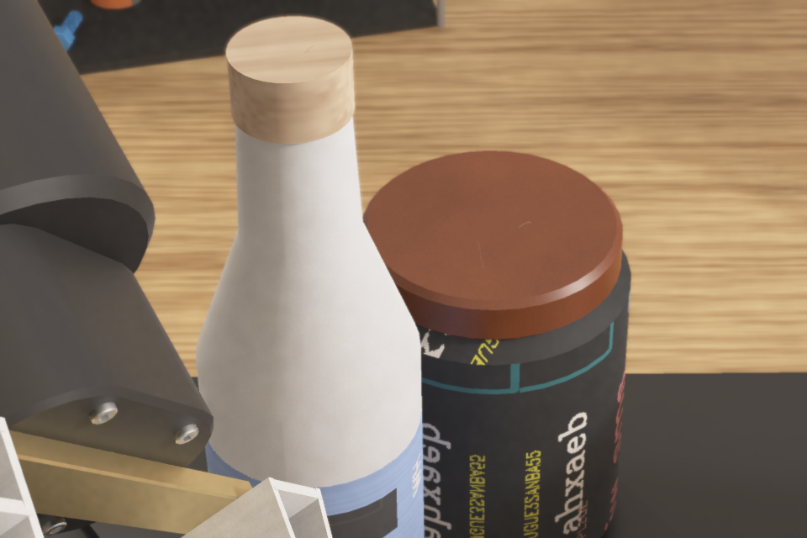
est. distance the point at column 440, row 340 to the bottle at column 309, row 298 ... 96 mm
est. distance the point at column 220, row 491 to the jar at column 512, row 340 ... 187 mm
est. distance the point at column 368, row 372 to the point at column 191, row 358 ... 1317 mm
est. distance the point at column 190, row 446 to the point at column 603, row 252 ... 225 mm
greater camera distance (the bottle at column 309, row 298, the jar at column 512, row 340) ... The jar
